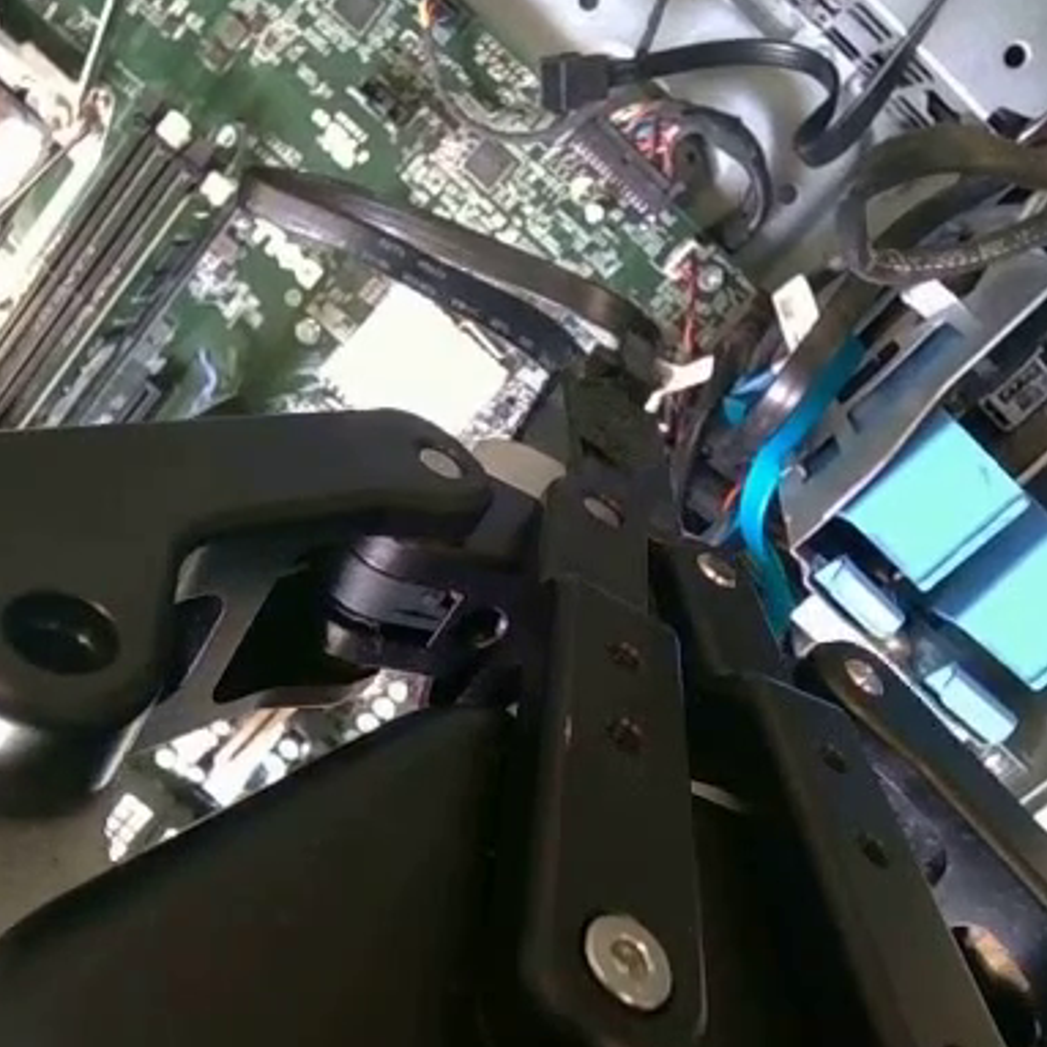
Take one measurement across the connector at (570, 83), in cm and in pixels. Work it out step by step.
Physical size ≈ 1.9 cm
Endpoints: (542, 83), (613, 83)
Size in pixels = 613 - 542 = 71 px
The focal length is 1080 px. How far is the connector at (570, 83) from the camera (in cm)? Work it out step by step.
Distance = focal length · physical size / size in pixels = 1080 · 1.9 / 71 = 28.9 cm
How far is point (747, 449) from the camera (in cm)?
24.7
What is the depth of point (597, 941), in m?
0.064
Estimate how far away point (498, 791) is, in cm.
8.1
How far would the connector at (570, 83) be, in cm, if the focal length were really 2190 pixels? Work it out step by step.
Distance = focal length · physical size / size in pixels = 2190 · 1.9 / 71 = 58.6 cm
